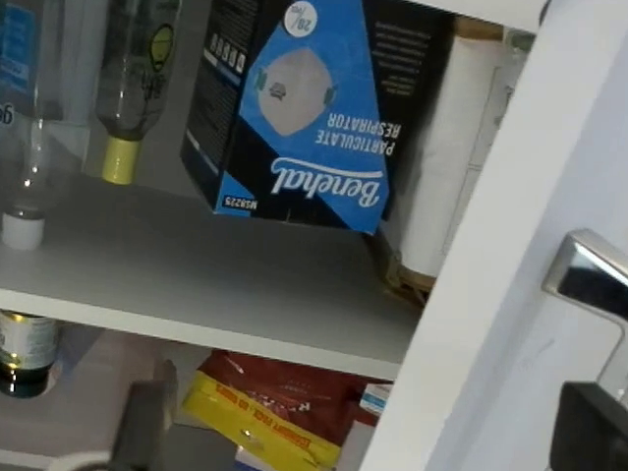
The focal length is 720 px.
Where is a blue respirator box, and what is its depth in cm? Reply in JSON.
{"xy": [322, 62], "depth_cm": 46.8}
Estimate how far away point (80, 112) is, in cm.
49.2
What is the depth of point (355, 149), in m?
0.501
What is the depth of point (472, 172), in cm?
49.2
